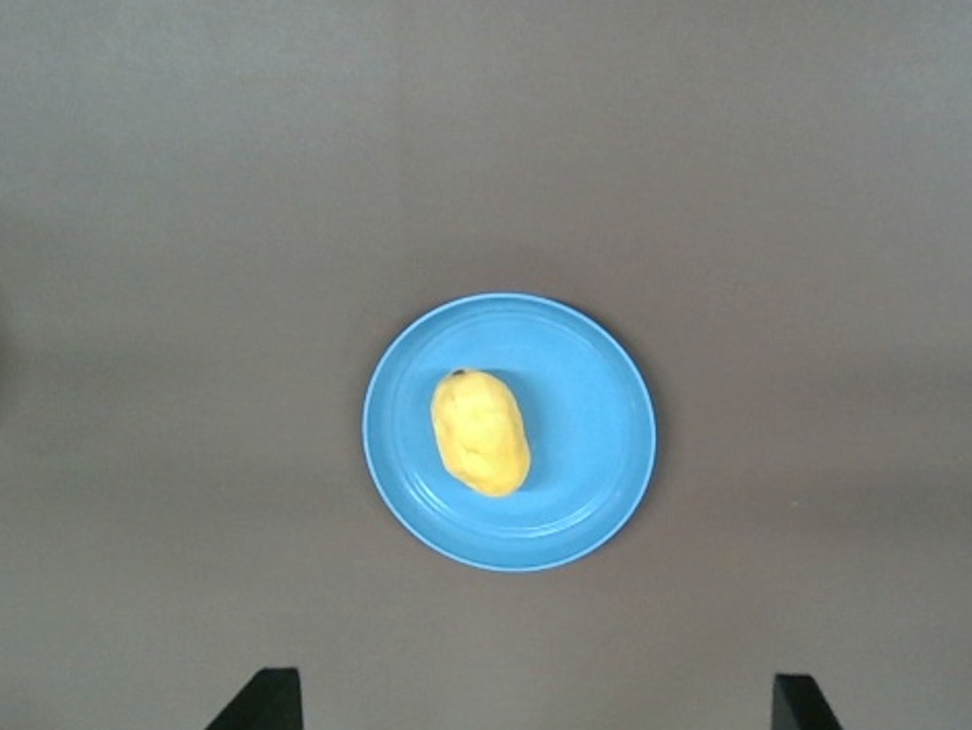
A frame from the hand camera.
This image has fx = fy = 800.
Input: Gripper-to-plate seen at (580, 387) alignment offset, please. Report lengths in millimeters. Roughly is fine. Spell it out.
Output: Three millimetres to the right / twenty-four millimetres up.
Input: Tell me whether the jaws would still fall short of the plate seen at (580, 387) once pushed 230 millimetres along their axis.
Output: Yes.
